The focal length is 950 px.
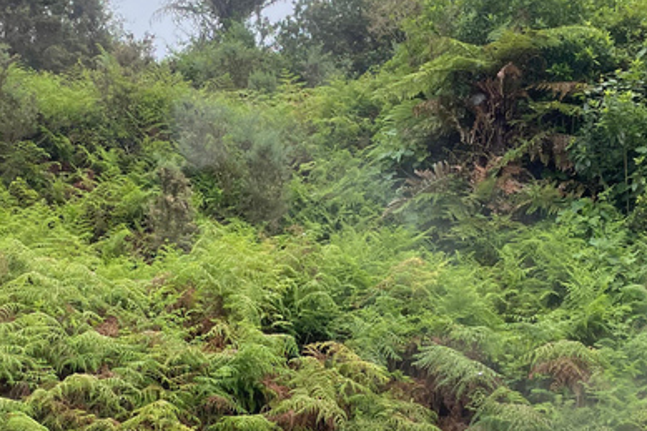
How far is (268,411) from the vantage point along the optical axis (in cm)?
987

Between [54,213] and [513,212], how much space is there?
662 centimetres

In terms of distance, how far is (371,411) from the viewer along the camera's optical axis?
1000 cm

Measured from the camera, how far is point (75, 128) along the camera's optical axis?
650 inches

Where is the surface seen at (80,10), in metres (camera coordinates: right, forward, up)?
(-5.16, 21.09, 4.35)

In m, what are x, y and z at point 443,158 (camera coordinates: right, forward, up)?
(1.90, 15.01, 0.89)

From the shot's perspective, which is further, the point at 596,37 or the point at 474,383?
the point at 596,37

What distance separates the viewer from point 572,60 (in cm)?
1467

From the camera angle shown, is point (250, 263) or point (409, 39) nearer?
point (250, 263)

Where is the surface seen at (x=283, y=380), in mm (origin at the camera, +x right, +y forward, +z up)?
(-425, 10179, -1772)

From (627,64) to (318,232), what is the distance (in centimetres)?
557

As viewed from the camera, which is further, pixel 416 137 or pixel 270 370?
pixel 416 137

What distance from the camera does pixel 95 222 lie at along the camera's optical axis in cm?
1420

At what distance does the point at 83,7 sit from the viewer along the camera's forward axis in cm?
2106

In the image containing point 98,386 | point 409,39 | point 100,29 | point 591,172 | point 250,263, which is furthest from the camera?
point 100,29

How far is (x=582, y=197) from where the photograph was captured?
13.9m

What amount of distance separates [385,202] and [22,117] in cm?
589

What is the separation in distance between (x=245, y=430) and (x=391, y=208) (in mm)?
5646

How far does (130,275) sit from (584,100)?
7.16m

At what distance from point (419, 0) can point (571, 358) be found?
12589 millimetres

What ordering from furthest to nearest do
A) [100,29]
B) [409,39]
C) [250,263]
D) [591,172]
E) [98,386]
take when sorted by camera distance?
[100,29] > [409,39] > [591,172] > [250,263] > [98,386]

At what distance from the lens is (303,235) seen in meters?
12.9

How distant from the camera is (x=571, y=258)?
1218 centimetres
